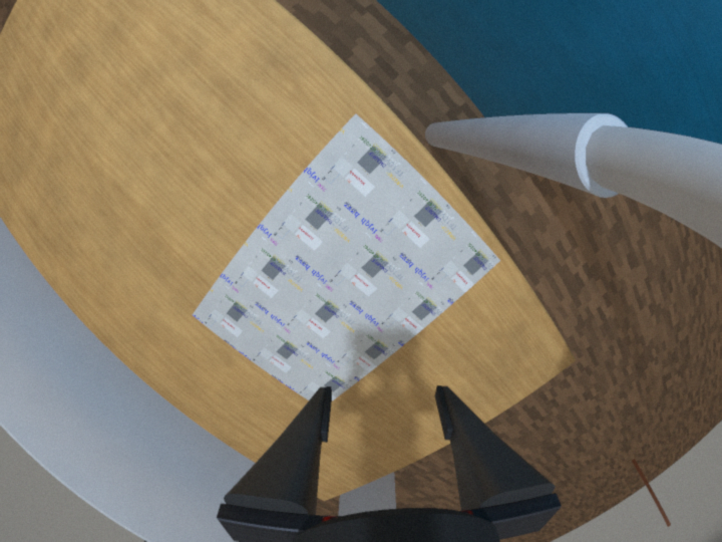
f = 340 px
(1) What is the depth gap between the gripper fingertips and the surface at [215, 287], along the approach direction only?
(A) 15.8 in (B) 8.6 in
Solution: B
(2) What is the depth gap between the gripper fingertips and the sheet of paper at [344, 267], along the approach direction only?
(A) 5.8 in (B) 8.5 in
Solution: B
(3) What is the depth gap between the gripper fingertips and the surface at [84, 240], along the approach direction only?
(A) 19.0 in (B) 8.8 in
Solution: B
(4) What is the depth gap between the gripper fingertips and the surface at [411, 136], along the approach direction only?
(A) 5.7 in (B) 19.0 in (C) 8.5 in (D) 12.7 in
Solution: C
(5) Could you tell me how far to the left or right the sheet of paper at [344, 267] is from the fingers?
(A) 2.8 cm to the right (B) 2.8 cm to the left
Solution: B
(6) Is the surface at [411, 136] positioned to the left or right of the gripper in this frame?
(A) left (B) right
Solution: B
